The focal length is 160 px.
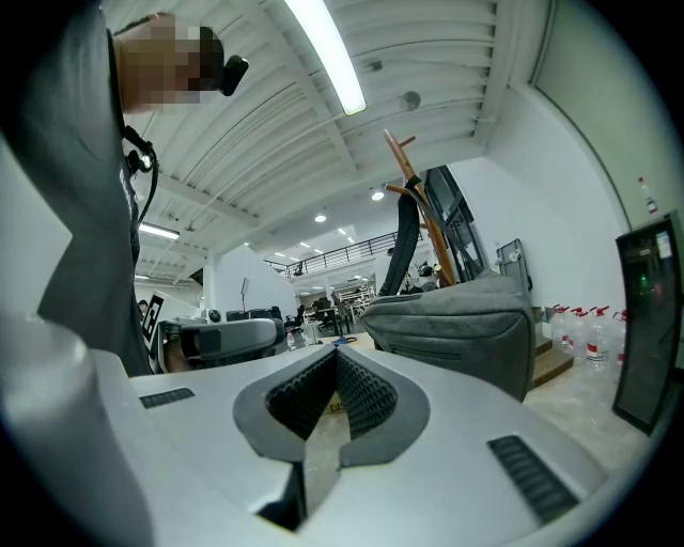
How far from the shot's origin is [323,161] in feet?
6.176

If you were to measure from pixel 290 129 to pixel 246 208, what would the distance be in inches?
64.17

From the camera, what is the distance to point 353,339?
1697mm

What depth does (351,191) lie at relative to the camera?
2.185 m

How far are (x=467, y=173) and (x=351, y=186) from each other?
7.465 feet

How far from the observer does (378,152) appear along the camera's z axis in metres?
1.805

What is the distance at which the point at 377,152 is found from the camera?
1804 millimetres

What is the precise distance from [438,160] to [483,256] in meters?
2.757

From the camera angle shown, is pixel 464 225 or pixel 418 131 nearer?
pixel 418 131

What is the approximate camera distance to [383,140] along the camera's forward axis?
5.339 ft

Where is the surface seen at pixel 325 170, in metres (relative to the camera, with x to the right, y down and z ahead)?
(-0.219, -1.401, 2.045)

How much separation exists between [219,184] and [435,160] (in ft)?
9.629

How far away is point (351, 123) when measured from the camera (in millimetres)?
1380

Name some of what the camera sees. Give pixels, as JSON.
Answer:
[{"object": "backpack", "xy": [460, 322]}]

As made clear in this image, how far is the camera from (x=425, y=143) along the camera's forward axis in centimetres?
168.4

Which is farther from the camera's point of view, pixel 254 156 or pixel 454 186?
pixel 454 186

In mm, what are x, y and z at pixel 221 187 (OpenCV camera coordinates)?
(-1662, -1159, 1807)

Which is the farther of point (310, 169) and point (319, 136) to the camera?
point (310, 169)
